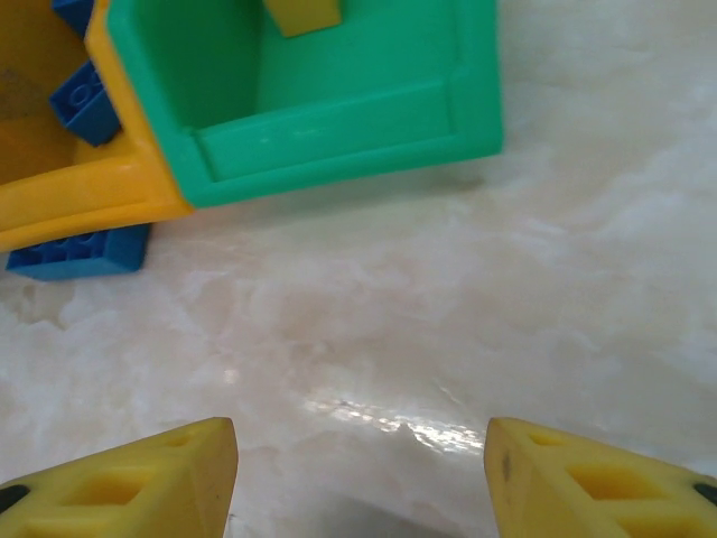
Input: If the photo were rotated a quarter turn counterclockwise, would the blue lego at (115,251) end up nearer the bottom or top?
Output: bottom
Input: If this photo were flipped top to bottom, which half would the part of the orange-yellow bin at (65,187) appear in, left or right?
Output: left
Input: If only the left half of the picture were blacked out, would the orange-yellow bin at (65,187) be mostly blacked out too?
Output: yes
